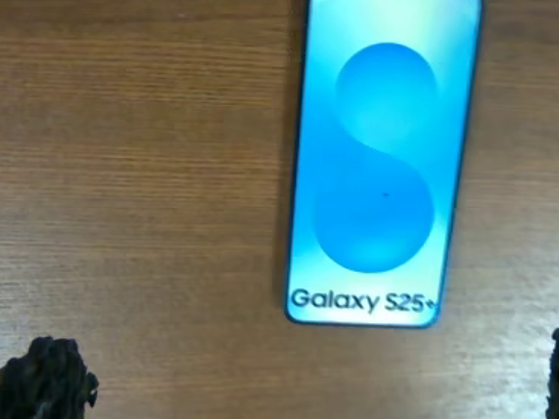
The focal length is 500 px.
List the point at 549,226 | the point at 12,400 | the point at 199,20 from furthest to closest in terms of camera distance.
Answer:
the point at 549,226
the point at 199,20
the point at 12,400

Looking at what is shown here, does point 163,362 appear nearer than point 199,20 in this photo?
No

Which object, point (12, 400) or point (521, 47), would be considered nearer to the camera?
point (12, 400)

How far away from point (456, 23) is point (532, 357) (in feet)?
0.570

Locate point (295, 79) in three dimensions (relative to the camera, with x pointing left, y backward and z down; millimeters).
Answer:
(-7, -214, -57)

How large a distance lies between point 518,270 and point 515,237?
0.018 meters

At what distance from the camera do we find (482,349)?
0.812 ft

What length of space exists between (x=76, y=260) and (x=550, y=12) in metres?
0.241

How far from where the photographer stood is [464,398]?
10.00 inches

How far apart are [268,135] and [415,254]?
3.41 inches

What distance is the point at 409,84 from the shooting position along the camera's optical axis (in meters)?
0.207

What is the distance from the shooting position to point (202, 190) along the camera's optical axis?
225 millimetres

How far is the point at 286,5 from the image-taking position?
0.207 m

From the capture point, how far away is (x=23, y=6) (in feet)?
0.675

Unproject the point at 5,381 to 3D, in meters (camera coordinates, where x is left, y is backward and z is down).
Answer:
(0.041, -0.078, 0.026)

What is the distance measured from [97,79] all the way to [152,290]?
97 millimetres

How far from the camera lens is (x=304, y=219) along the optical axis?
0.726ft

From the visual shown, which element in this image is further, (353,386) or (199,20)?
(353,386)

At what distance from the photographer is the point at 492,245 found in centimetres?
23.4

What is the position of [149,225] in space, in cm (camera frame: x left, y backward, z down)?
(5.8, -22.8, 0.7)

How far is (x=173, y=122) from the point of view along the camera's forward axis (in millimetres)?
218

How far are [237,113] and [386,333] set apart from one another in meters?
0.129

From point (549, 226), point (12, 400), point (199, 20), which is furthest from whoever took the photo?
point (549, 226)
